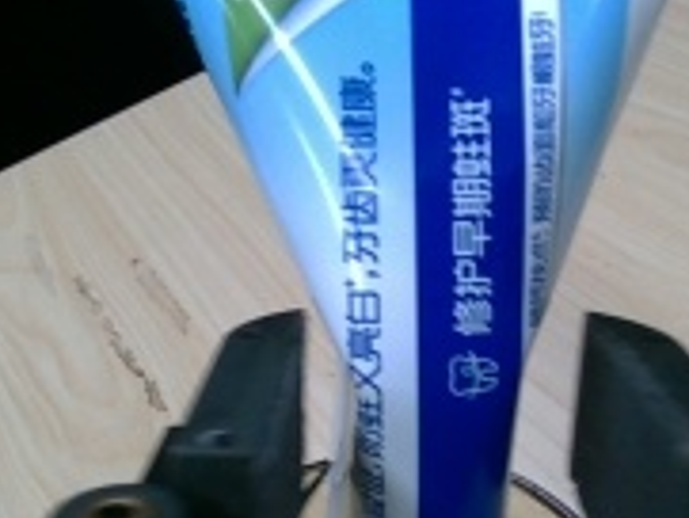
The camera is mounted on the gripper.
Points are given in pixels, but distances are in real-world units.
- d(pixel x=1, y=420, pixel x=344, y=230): 27 centimeters
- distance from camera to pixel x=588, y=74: 7 centimeters
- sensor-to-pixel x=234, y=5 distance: 7 centimeters
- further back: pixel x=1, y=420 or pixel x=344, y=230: Pixel x=1, y=420
